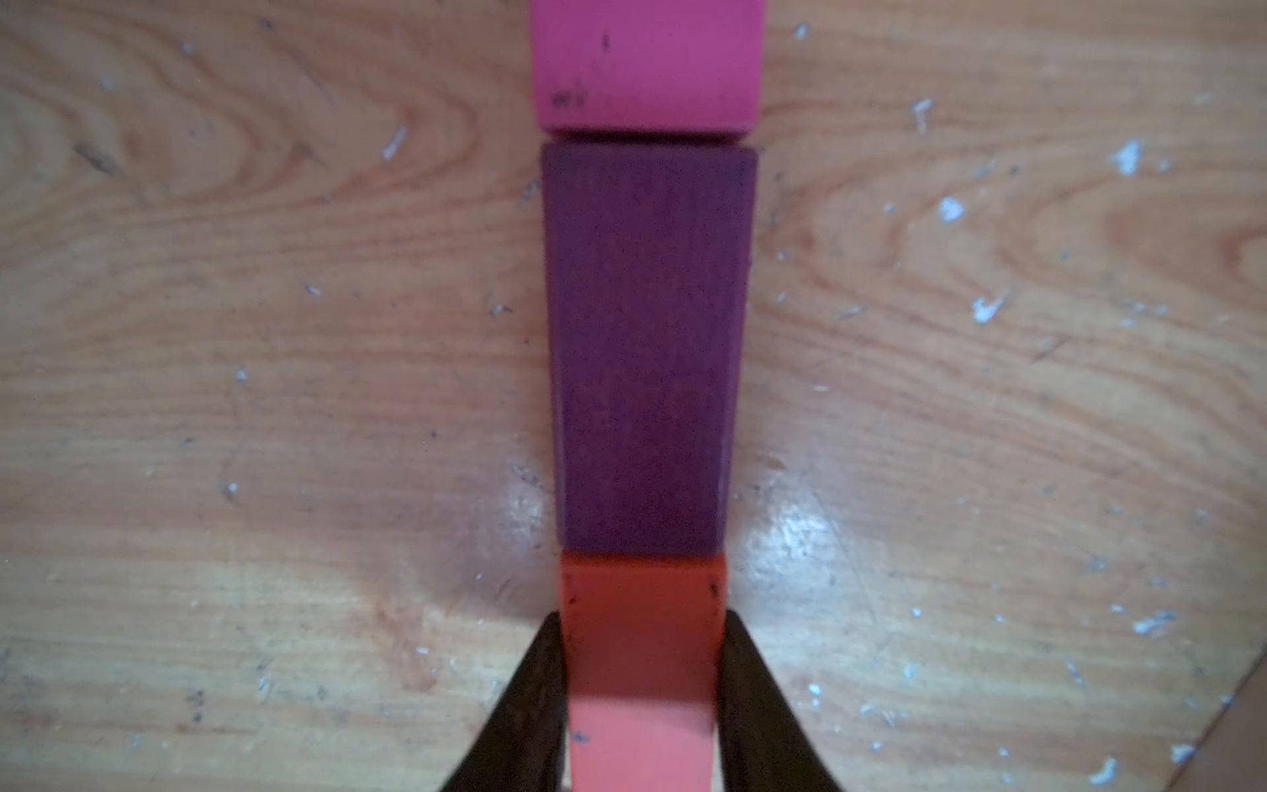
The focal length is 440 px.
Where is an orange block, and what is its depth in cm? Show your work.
Position in the image: (644, 608)
Edges: (567, 672), (717, 672)
Size in the image = 717 − 567 = 150 px
Real size ≈ 2.7 cm
Distance from the camera = focal length × real size ÷ size in the image = 440 × 2.7 ÷ 150 = 7.9 cm
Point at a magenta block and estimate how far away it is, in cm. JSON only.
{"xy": [635, 64], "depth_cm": 5.4}
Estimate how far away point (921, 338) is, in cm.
7.9
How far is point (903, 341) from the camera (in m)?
0.079
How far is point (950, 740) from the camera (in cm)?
10.7
